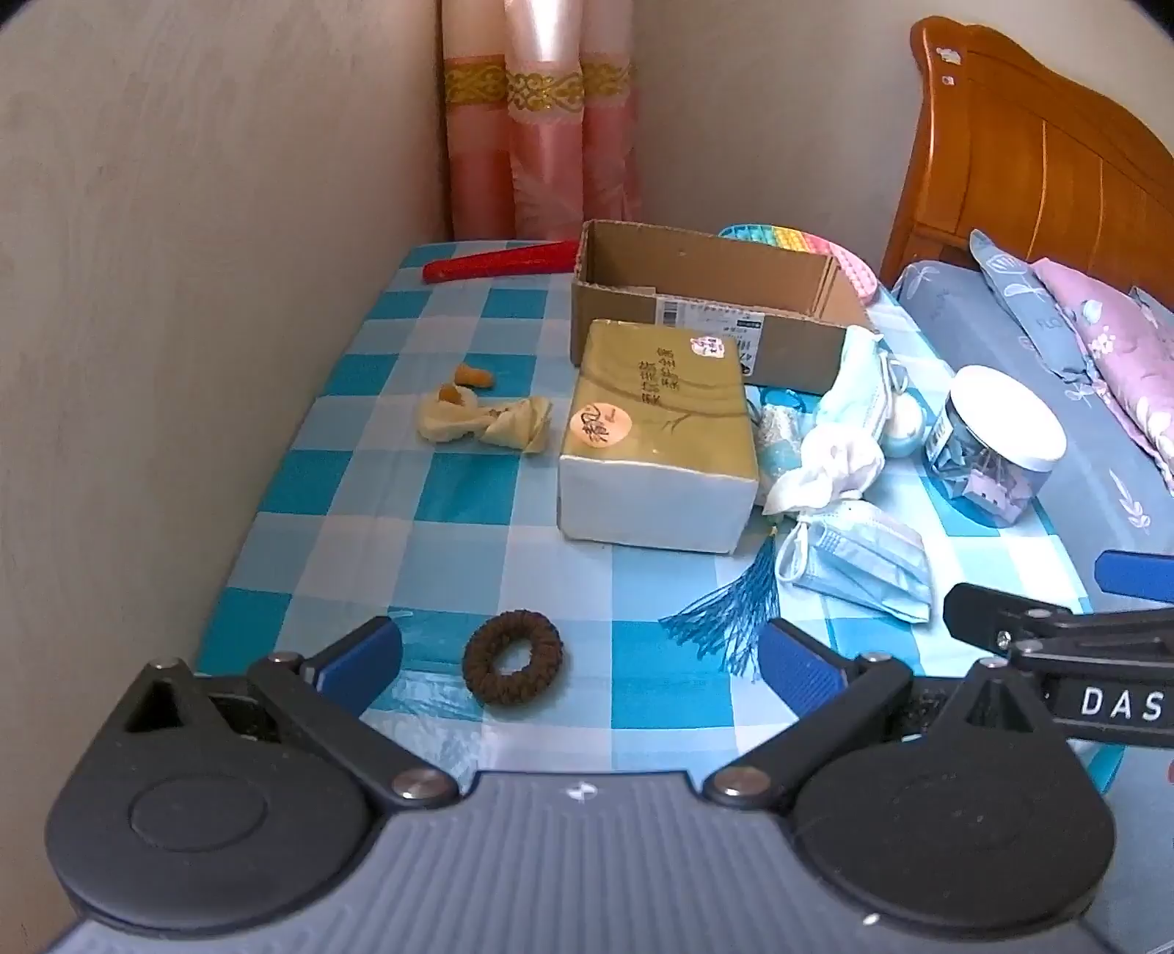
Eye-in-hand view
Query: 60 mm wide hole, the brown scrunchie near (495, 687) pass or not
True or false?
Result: true
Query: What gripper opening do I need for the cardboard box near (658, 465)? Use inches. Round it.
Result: ~4 in
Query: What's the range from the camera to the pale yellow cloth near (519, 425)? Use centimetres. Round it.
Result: ~32 cm
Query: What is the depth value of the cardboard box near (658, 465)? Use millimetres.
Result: ~246 mm
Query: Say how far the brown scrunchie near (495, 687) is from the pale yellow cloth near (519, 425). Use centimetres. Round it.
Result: ~16 cm
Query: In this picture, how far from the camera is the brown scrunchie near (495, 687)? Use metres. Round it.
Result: ~0.22 m
